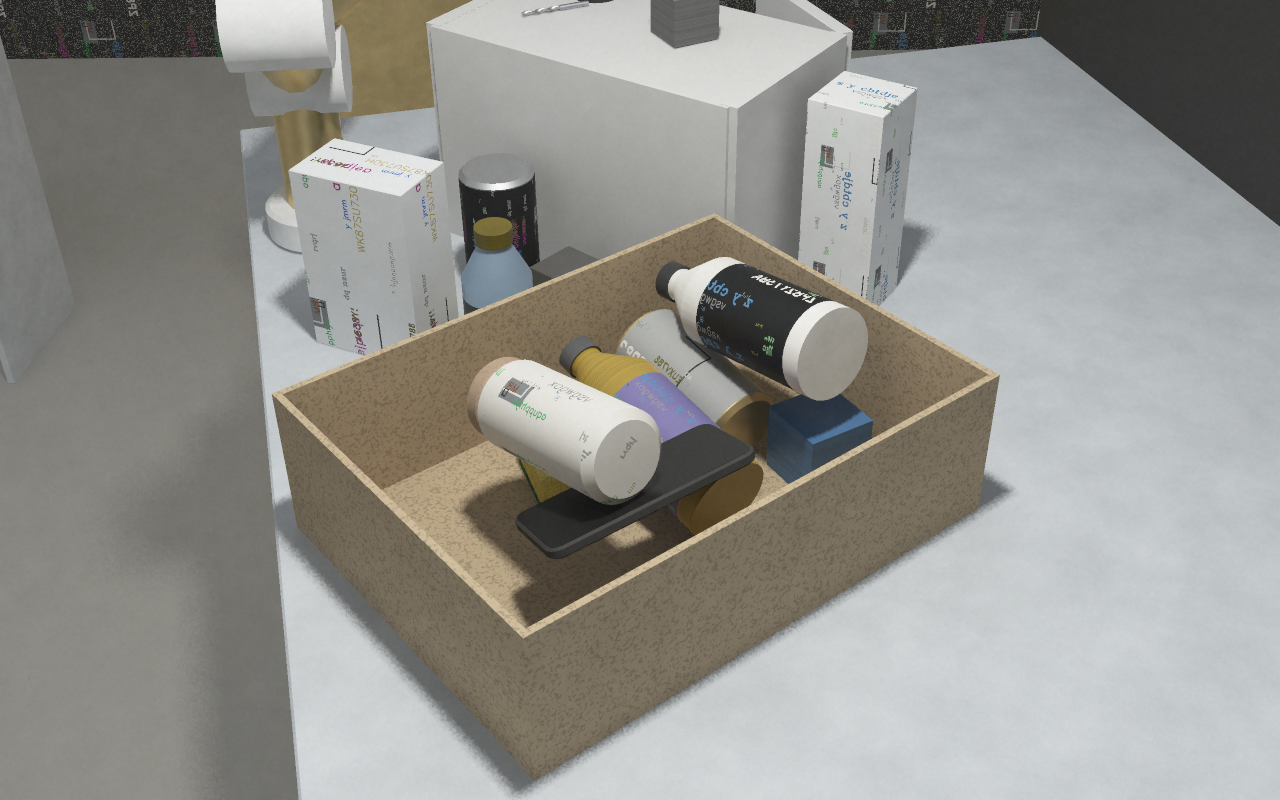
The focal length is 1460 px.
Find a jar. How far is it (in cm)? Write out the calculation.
Position in the image: (565, 428)
Endpoints: (542, 470), (584, 384)
Size in the image = sqrt((584 - 542)^2 + (470 - 384)^2) = 96 px
Actual size: about 6.1 cm
Depth = focal length * actual size / size in the image = 1460 * 6.1 / 96 = 92.8 cm
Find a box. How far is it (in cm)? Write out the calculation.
Position in the image: (374, 244)
Endpoints: (302, 254), (449, 230)
Size in the image = sqrt((449 - 302)^2 + (254 - 230)^2) = 149 px
Actual size: about 12.4 cm
Depth = focal length * actual size / size in the image = 1460 * 12.4 / 149 = 121.5 cm
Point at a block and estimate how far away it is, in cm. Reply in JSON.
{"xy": [812, 434], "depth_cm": 106.0}
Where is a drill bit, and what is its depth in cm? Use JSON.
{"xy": [557, 8], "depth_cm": 132.3}
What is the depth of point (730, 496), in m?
1.012
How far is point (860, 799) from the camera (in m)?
0.866
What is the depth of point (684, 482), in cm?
93.1
